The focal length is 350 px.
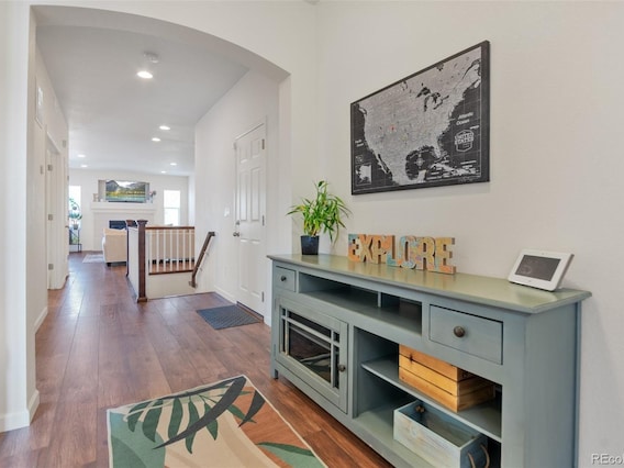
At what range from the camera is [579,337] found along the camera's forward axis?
50.1 inches

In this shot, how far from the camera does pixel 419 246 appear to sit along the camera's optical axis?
69.9 inches

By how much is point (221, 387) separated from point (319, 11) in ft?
9.45

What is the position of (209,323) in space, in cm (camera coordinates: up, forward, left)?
(-91, 350, 104)

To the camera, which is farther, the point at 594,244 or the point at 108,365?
the point at 108,365

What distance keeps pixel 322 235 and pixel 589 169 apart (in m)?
1.73

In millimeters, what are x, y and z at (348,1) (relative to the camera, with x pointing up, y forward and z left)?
(1644, 2445, -259)

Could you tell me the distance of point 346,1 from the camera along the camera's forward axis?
97.2 inches

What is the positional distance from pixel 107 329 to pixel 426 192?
10.4 ft

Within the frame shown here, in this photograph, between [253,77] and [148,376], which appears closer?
[148,376]

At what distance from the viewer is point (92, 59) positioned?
144 inches

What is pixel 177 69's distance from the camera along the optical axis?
3862 mm

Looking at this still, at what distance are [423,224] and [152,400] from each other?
184 cm

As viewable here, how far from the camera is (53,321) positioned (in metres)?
3.53

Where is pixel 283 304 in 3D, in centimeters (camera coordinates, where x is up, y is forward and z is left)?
(-45, 219, 18)

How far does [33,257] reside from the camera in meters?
1.96

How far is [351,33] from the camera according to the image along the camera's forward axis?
2435 millimetres

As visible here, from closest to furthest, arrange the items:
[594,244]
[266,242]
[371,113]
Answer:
[594,244] < [371,113] < [266,242]

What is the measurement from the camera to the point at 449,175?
173 cm

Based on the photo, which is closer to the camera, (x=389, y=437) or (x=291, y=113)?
(x=389, y=437)

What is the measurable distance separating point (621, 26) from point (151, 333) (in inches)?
143

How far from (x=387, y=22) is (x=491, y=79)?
914 mm

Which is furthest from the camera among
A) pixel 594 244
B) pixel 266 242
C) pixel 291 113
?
pixel 266 242
